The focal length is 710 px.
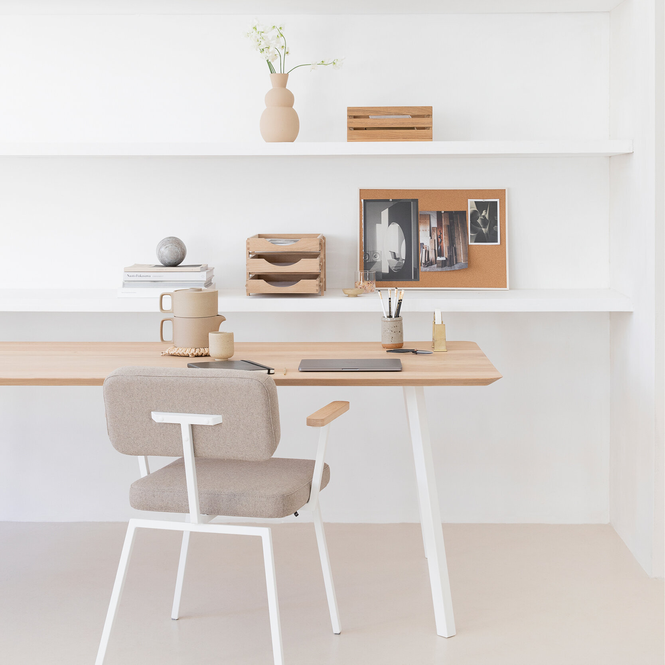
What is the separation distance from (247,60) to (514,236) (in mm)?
1278

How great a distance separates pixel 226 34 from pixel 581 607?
2.44 m

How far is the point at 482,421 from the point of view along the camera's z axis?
296 centimetres

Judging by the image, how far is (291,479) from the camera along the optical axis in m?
1.91

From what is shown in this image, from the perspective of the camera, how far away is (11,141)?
2.85 metres

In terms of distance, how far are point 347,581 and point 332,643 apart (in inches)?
15.2

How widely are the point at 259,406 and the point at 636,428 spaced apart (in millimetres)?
1611

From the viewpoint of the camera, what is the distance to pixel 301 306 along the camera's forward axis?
258cm

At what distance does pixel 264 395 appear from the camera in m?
1.63

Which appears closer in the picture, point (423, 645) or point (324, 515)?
point (423, 645)

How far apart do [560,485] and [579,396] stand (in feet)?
1.26

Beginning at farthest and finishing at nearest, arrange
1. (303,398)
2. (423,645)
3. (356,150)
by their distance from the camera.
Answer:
(303,398) > (356,150) > (423,645)

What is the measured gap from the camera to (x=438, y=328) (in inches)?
92.4

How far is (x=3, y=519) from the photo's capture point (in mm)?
3025

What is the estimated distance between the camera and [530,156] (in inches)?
109

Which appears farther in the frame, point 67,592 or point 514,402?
point 514,402

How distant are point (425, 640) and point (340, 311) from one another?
117 cm

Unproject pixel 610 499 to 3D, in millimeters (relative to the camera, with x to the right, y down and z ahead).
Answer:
(1152, 691, 2930)

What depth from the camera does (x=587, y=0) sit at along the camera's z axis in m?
2.61

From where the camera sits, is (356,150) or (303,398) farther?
(303,398)

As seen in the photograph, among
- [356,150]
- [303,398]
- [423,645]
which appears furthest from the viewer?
[303,398]

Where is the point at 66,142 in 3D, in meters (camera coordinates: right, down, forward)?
(-1.05, -0.75, 2.79)

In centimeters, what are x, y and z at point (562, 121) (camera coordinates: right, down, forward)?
(91, -83, 279)
